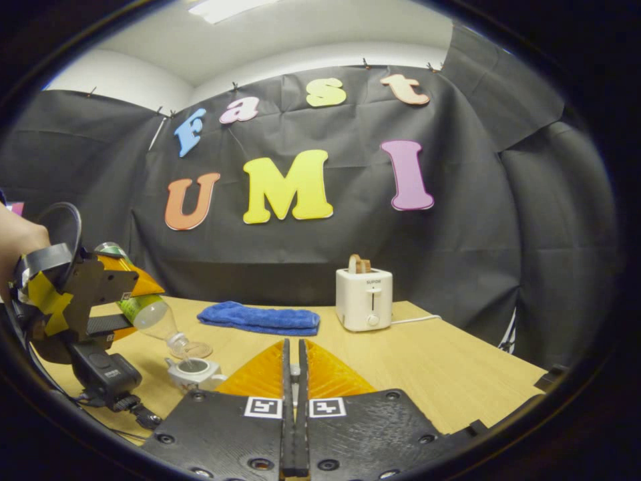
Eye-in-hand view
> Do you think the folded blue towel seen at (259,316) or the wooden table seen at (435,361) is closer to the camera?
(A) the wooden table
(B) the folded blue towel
(A) the wooden table
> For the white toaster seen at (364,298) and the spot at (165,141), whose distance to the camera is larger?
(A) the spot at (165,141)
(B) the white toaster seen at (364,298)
(A) the spot at (165,141)
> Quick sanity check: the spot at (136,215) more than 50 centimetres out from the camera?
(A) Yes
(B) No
(A) Yes
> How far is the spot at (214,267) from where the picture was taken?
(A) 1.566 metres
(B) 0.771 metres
(B) 0.771 metres
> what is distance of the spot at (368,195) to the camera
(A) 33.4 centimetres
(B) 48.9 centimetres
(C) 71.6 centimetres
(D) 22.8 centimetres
(C) 71.6 centimetres
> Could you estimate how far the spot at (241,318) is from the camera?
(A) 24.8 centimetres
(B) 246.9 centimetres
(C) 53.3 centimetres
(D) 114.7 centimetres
(C) 53.3 centimetres
